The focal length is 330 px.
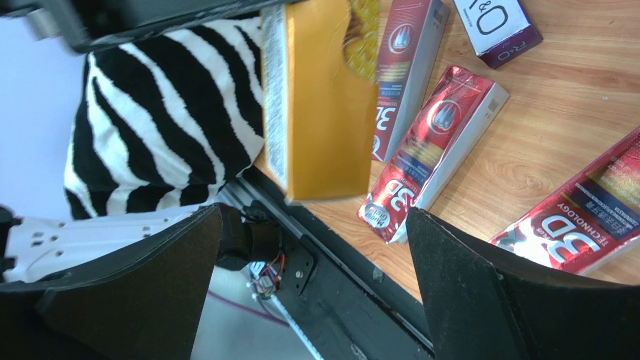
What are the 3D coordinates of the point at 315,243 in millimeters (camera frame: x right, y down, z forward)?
(-6, 97, 506)

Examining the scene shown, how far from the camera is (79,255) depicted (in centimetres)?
35.8

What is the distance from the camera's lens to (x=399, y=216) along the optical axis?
0.357 meters

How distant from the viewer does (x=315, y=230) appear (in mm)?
523

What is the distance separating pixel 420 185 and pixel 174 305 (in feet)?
0.939

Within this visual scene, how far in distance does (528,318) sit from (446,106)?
29.9 centimetres

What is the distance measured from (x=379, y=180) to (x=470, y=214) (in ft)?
0.332

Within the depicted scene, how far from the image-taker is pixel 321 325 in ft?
1.511

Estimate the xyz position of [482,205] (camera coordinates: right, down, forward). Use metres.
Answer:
(0.163, 0.025, 0.332)

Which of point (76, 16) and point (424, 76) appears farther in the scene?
point (424, 76)

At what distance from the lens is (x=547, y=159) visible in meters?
0.297

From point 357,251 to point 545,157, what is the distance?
0.811ft

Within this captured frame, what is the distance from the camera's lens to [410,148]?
35.6 centimetres

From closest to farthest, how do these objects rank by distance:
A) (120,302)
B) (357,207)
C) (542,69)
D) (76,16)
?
(120,302)
(76,16)
(542,69)
(357,207)

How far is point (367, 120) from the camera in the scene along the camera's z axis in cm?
15.0

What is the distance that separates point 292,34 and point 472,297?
111 mm

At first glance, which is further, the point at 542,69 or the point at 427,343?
the point at 427,343

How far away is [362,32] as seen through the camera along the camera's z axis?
136mm

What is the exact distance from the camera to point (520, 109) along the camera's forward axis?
1.043 feet

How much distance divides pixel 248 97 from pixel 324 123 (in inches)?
16.47

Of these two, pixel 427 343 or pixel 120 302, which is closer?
pixel 120 302

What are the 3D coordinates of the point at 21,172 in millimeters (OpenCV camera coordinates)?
(-513, -14, 550)

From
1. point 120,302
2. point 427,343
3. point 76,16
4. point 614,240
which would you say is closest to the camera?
point 120,302
